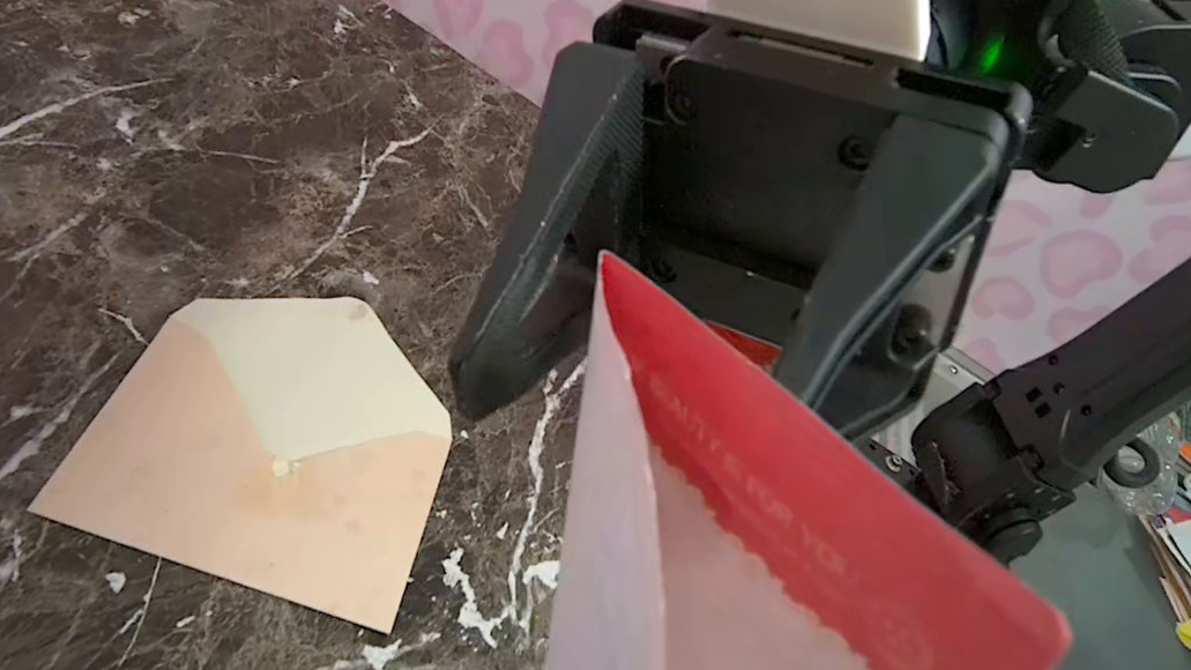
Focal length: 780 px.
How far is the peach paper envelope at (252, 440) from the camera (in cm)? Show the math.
Real size ≈ 15.4 cm
Opposite edges: (209, 572), (300, 300)
Apparent size = √((300 - 209)² + (572 - 300)²) = 287 px
Distance = focal length × real size / apparent size = 780 × 15.4 / 287 = 41.9 cm
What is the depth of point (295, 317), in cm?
45.4
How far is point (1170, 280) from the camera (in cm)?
43.5
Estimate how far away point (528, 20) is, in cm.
76.5
